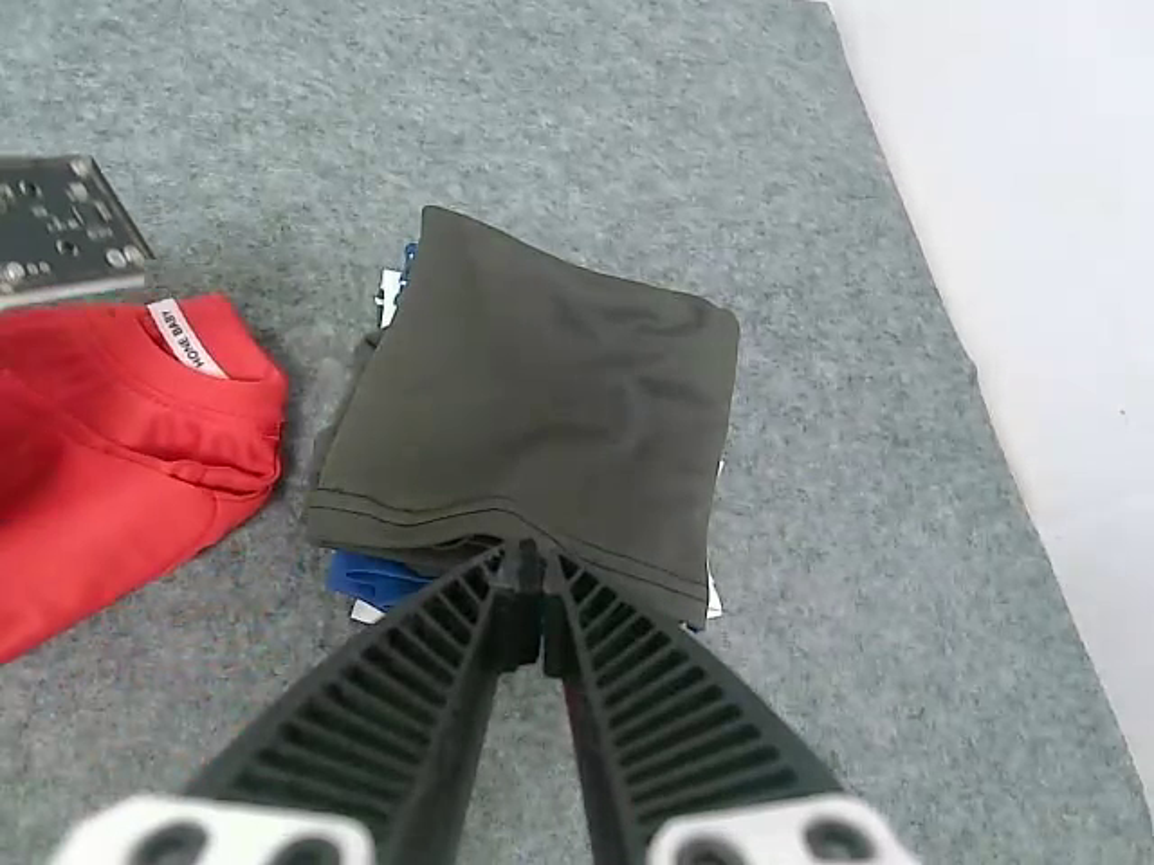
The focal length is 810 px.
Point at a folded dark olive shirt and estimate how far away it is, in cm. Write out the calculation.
Location: (540, 406)
Opposite edges: (361, 371), (722, 449)
Apparent size = √((722 - 361)² + (449 - 371)²) = 369 px
Physical size ≈ 15.6 cm
Distance = focal length · physical size / apparent size = 810 · 15.6 / 369 = 34.2 cm
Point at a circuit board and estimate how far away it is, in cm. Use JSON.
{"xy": [64, 218], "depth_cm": 20.4}
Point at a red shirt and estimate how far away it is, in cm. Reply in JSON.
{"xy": [110, 451], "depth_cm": 29.2}
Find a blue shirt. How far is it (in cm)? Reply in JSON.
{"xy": [370, 577], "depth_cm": 30.2}
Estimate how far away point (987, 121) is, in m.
0.509
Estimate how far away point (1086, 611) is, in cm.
47.5
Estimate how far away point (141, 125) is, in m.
0.372
